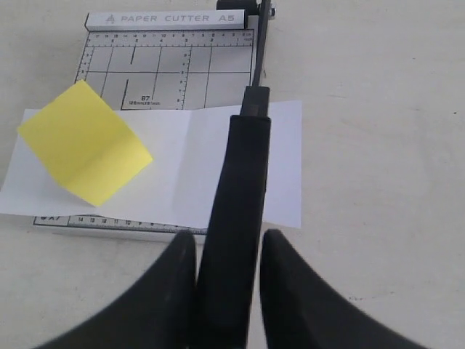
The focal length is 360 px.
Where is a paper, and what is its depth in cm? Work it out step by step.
Position in the image: (84, 145)
Endpoints: (50, 104), (120, 187)
Size in pixels = √((120 − 50)² + (187 − 104)²) = 109 px
Actual size ≈ 8.2 cm
Depth = focal length × actual size / size in pixels = 360 × 8.2 / 109 = 27.1 cm
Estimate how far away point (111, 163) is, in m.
0.264
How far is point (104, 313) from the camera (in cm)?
7.1
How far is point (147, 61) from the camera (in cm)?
35.1
